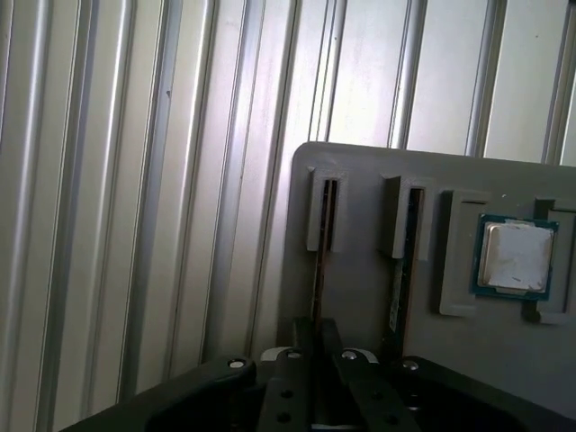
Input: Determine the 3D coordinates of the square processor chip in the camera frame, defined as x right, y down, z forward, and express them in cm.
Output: (10.1, 1.6, 15.8)
